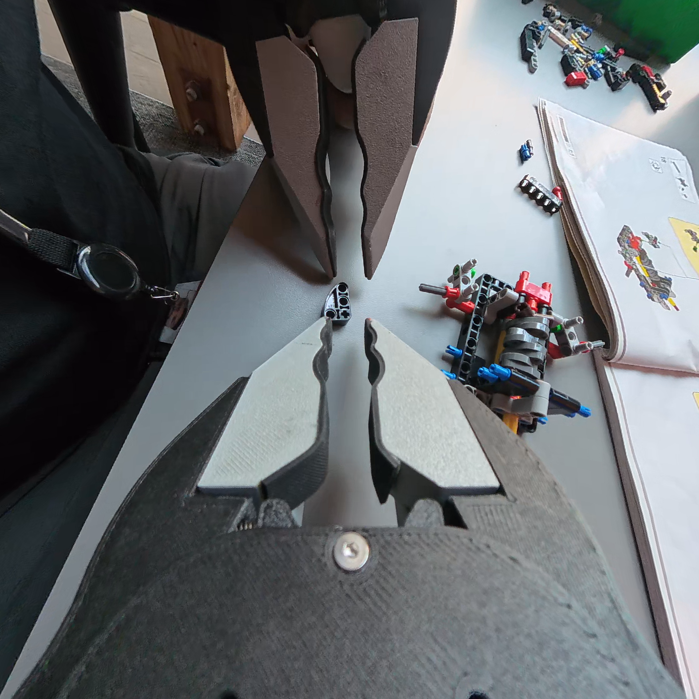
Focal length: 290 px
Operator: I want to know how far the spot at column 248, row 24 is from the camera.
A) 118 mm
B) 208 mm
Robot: A)
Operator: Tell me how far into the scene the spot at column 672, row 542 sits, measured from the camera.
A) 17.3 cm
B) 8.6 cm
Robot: A)
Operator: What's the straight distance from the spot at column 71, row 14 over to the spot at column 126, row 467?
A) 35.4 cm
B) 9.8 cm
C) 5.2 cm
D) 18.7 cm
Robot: A)
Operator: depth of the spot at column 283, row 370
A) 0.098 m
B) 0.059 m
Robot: A)
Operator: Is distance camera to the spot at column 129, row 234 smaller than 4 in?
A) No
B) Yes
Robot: A)
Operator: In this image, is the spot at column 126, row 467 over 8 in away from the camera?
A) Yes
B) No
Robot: B)
